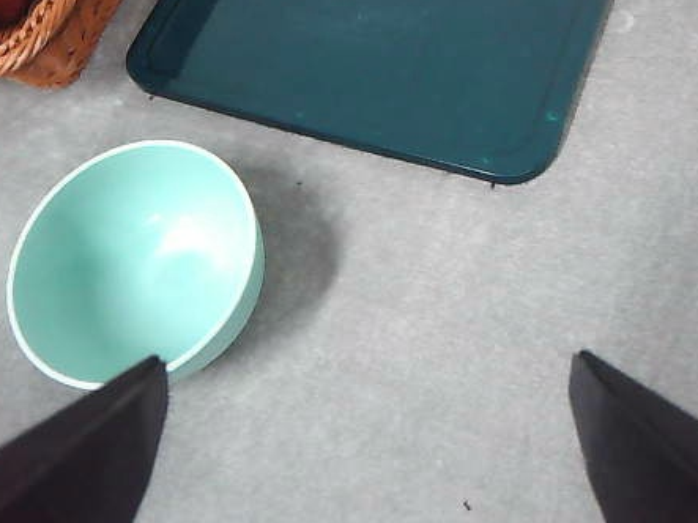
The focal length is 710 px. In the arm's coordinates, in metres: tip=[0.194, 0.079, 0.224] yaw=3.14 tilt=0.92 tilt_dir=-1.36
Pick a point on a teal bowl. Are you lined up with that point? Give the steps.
Teal bowl: at (137, 259)
Going straight down, the gripper lands at: (496, 514)
Gap right in the picture ≈ -0.180 m
Gap up in the picture ≈ 0.129 m
Picture right, in the arm's axes = (cos(yaw), sin(yaw)) = (cos(3.14), sin(3.14)) = (-1.000, 0.002)
Picture up, in the arm's axes = (-sin(yaw), cos(yaw)) = (-0.002, -1.000)
Move = gap right × picture right + gap up × picture up = -0.180 × (-1.000, 0.002) + 0.129 × (-0.002, -1.000) = (0.180, -0.129) m
New position = tip + move = (0.194, 0.079) + (0.180, -0.129) = (0.374, -0.050) m
Distance to move = √(0.180² + (-0.129)²) = 0.221 m
Lined up (within 0.02 m)? 0.221 ≥ 0.02, so no
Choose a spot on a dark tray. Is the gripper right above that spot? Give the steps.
Dark tray: at (378, 27)
Going straight down, the gripper lands at: (496, 514)
Gap right in the picture ≈ -0.044 m
Gap up in the picture ≈ 0.260 m
Picture right, in the arm's axes = (cos(yaw), sin(yaw)) = (cos(3.14), sin(3.14)) = (-1.000, 0.002)
Picture up, in the arm's axes = (-sin(yaw), cos(yaw)) = (-0.002, -1.000)
Move = gap right × picture right + gap up × picture up = -0.044 × (-1.000, 0.002) + 0.260 × (-0.002, -1.000) = (0.043, -0.260) m
New position = tip + move = (0.194, 0.079) + (0.043, -0.260) = (0.237, -0.181) m
Distance to move = √(0.043² + (-0.260)²) = 0.264 m
Lined up (within 0.02 m)? 0.264 ≥ 0.02, so no
